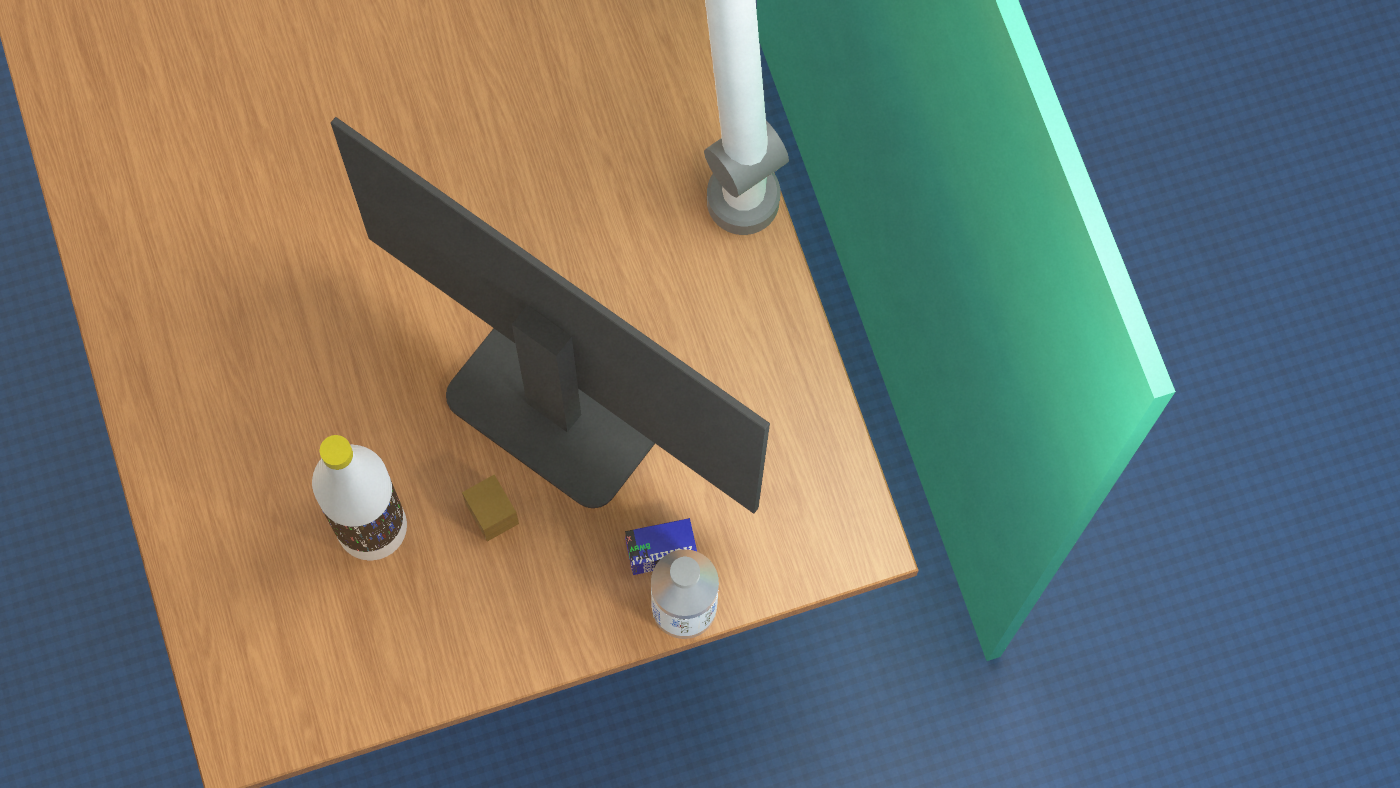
Give the 3D distance separating the box located at (657,543) and the surface at (37,638). Use feet. Return JSON. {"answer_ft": 3.8}
how far away is the surface at (266,127) from the monitor located at (566,351)
Use feet. Return JSON. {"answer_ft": 1.8}
Distance of the monitor located at (566,351) from camera < 15 ft? Return JSON. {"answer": true}
Of the bottle located at (684,593) and the surface at (667,669), which has the smaller depth? Return JSON. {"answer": "bottle located at (684,593)"}
Depth estimate for the surface at (662,430), please. Use feet. Return JSON. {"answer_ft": 8.3}
Could you estimate how far the box located at (657,543) is from the camera? Use feet. Return JSON. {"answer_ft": 8.6}
Which is closer to the camera if you compare the surface at (266,127) and the surface at (37,638)? Return JSON. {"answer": "surface at (266,127)"}
Is the surface at (501,294) out past 4.5 ft from the camera? Return JSON. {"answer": true}
